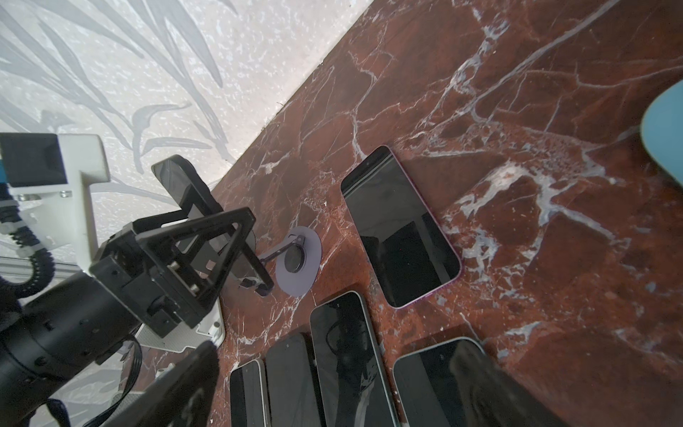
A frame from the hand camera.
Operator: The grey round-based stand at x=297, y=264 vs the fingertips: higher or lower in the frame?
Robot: higher
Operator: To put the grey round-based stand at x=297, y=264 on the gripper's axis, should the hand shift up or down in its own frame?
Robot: down
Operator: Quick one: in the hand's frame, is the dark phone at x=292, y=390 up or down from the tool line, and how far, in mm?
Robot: down by 182
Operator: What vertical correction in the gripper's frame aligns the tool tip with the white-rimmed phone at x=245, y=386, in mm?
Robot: down by 229
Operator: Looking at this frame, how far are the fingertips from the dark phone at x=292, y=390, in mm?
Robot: 207
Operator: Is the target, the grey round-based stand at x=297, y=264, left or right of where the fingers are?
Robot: left
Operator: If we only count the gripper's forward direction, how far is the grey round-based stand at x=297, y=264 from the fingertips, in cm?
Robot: 18.5
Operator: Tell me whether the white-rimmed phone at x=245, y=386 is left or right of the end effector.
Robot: left
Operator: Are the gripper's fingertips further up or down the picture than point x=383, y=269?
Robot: down
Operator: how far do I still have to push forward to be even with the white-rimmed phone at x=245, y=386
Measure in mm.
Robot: 119
